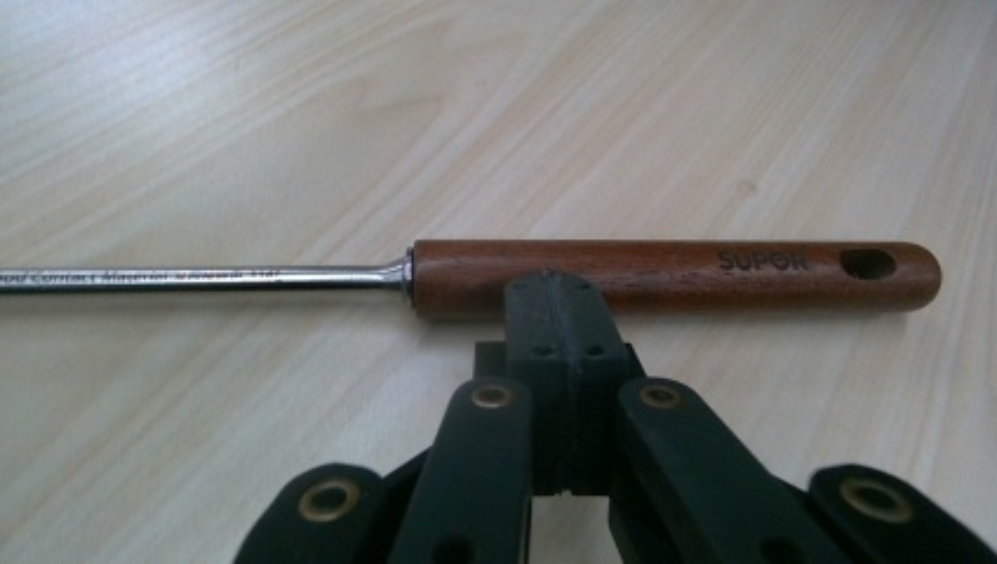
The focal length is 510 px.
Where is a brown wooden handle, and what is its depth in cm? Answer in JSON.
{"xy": [654, 276], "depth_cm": 10.2}
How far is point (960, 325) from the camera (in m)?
0.13
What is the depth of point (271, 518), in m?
0.05
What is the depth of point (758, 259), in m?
0.12
